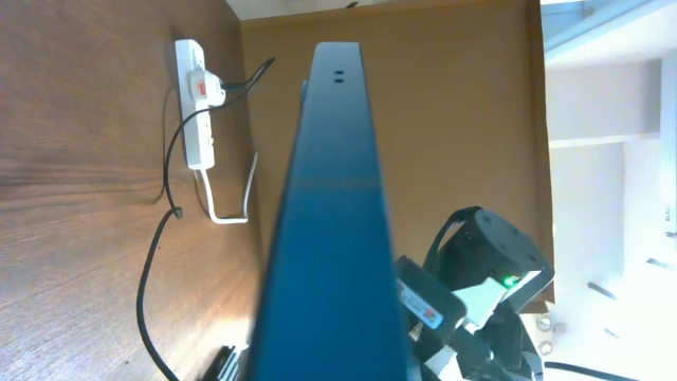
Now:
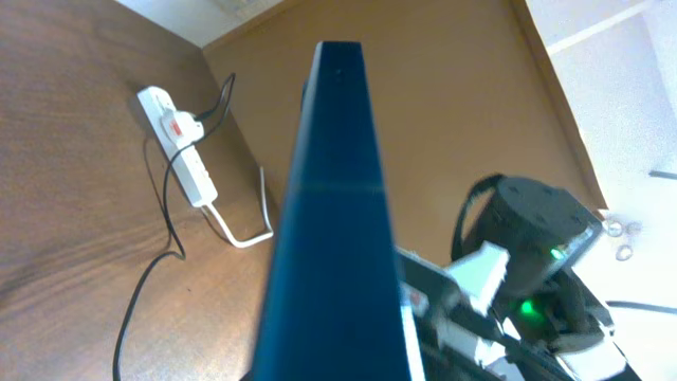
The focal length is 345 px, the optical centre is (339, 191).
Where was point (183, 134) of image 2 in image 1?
[206, 96]
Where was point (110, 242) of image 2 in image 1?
[107, 174]
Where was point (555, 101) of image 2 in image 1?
[542, 192]
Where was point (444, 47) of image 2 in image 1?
[464, 108]
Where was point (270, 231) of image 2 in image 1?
[245, 217]
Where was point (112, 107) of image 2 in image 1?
[150, 44]
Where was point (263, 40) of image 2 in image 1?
[303, 38]
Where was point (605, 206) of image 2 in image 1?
[553, 300]
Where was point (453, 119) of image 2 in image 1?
[449, 175]
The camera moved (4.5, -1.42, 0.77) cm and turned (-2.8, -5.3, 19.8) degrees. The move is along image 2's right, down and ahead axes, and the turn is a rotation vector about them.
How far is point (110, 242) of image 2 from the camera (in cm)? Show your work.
In image 1: (107, 174)
Lens distortion: small
Corrected for the turn = (107, 174) rotated by (2.8, 5.3, -19.8) degrees = (155, 229)
Shift in x = 155 − 110 = 45 px
Pixels from centre = 155 − 339 = -184 px
Depth = (focal length × move right − pixels from centre × move ahead) ÷ shift = (345 × 4.5 − (-184) × 0.77) ÷ 45 = (1552.5 − (-141.68)) ÷ 45 = 1694.18 ÷ 45 = 37.6 cm
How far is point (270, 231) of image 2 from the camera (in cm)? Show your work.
In image 1: (245, 217)
Lens distortion: small
Corrected for the turn = (245, 217) rotated by (2.8, 5.3, -19.8) degrees = (289, 224)
Shift in x = 289 − 270 = 19 px
Pixels from centre = 289 − 339 = -50 px
Depth = (focal length × move right − pixels from centre × move ahead) ÷ shift = (345 × 4.5 − (-50) × 0.77) ÷ 19 = (1552.5 − (-38.5)) ÷ 19 = 1591 ÷ 19 = 83.7 cm
